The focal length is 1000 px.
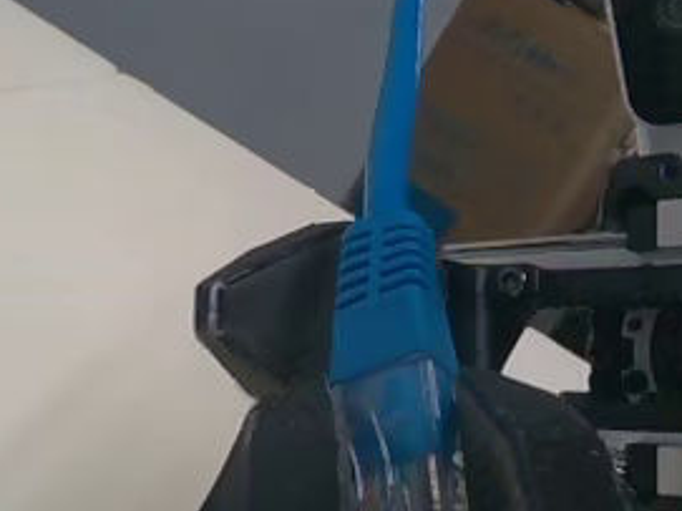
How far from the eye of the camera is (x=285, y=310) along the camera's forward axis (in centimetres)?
15.1

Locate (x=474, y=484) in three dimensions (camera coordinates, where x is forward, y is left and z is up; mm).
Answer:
(84, -11, -20)

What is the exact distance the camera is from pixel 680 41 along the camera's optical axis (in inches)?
6.64

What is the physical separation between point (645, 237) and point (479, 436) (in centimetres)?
7.1

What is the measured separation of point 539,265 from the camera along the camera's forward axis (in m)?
0.155

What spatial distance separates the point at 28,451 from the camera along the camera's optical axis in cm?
28.5

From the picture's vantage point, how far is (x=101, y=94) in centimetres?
59.8

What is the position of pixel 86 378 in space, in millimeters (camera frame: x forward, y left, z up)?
(331, 86, -42)

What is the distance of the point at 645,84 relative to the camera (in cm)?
17.5

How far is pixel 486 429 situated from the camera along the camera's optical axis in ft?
0.273

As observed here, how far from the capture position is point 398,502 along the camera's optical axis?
0.295ft

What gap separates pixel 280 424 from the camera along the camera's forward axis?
83 mm

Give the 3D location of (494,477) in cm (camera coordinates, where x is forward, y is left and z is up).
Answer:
(7.9, -1.2, -1.8)
